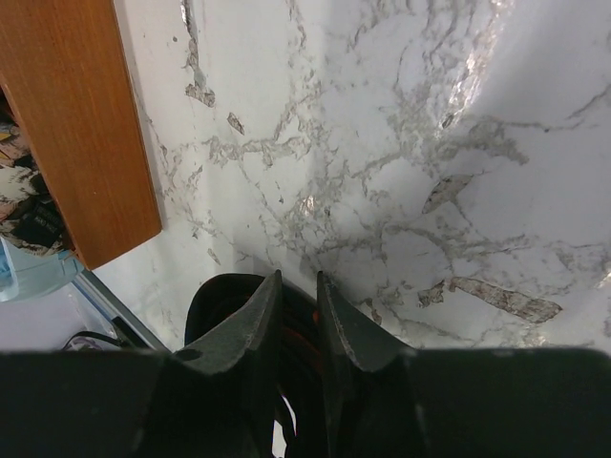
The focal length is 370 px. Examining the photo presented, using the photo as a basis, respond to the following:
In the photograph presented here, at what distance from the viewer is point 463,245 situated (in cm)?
10.2

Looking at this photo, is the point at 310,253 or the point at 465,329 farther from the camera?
the point at 310,253

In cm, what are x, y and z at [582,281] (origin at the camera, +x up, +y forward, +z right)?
(-1.2, 8.6, 6.5)

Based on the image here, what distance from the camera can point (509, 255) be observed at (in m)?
0.10

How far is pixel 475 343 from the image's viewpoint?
0.382ft

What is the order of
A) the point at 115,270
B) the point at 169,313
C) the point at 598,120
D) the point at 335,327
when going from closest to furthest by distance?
the point at 598,120, the point at 335,327, the point at 169,313, the point at 115,270

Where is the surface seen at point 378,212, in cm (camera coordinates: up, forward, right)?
(0.5, 11.6, 2.3)

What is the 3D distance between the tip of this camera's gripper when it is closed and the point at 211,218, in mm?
65

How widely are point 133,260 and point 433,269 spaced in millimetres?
270

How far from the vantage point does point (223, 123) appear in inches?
5.65

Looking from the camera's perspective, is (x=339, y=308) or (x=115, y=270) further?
(x=115, y=270)

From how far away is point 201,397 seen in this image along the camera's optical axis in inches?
1.66

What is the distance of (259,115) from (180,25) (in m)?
0.04

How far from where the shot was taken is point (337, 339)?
0.09 metres

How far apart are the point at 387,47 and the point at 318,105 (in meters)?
0.03

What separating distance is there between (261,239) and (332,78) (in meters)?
0.08

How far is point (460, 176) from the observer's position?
0.305 ft

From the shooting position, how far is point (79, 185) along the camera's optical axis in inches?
6.99

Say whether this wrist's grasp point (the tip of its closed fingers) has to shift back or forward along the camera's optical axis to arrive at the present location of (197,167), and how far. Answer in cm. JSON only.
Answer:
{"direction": "forward", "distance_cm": 2.3}

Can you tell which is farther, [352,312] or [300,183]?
[300,183]

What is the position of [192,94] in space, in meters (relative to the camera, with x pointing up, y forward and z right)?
(0.053, 0.147, -0.044)

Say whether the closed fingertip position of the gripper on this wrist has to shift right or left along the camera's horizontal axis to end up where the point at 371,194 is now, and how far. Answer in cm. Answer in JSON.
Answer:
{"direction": "right", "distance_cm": 2.3}

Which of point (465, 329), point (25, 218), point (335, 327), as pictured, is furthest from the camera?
point (25, 218)

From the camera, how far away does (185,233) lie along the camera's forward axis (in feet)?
0.71

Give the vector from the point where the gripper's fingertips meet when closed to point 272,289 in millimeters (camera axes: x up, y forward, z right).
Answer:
(1, -26, -8)

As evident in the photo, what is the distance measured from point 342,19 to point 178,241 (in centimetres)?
17.3

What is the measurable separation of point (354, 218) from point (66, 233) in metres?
0.16
